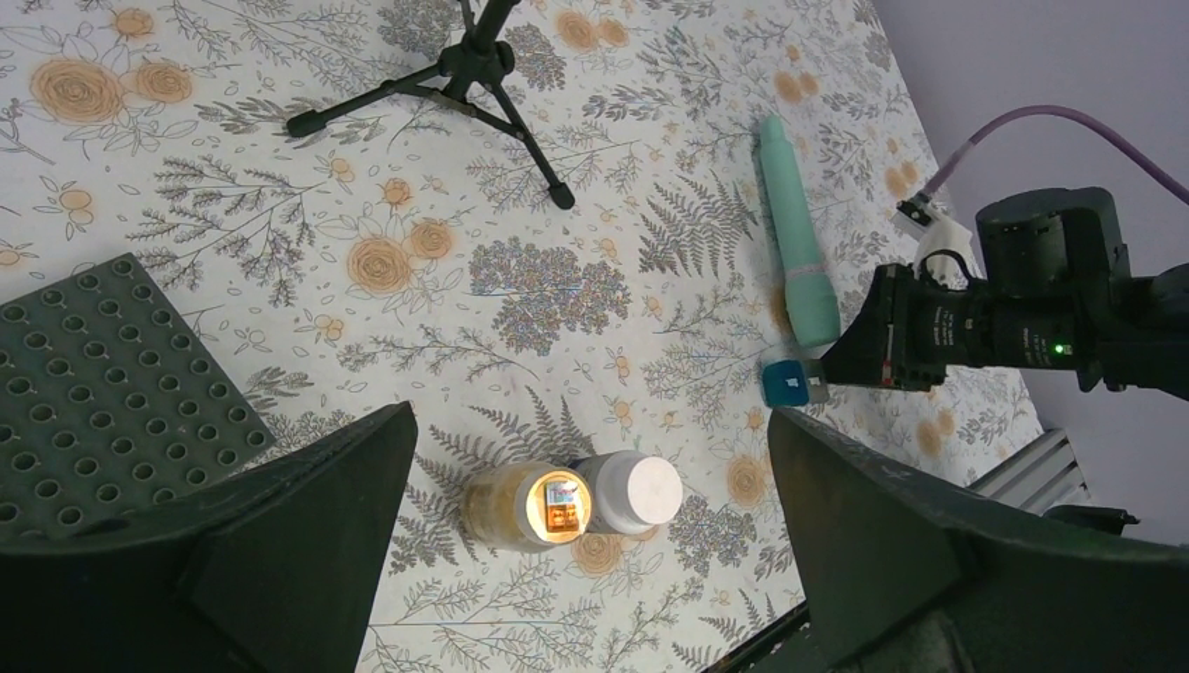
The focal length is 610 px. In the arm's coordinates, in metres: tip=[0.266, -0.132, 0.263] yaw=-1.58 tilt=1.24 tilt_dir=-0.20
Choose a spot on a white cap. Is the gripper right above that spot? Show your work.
White cap: at (654, 480)
Where the gripper would land: (390, 491)
Gap right in the picture ≈ 0.131 m
Gap up in the picture ≈ 0.005 m
Picture right, in the arm's axes = (cos(yaw), sin(yaw)) = (cos(-1.58), sin(-1.58)) = (-0.009, -1.000)
Picture up, in the arm's axes = (-sin(yaw), cos(yaw)) = (1.000, -0.009)
Move = gap right · picture right + gap up · picture up = 0.131 · (-0.009, -1.000) + 0.005 · (1.000, -0.009) = (0.004, -0.131) m
Goal = tip + move = (0.266, -0.132) + (0.004, -0.131) = (0.270, -0.263) m
Length of the move = √(0.004² + (-0.131)²) = 0.131 m
Lined up (within 0.02 m)? 0.131 ≥ 0.02, so no
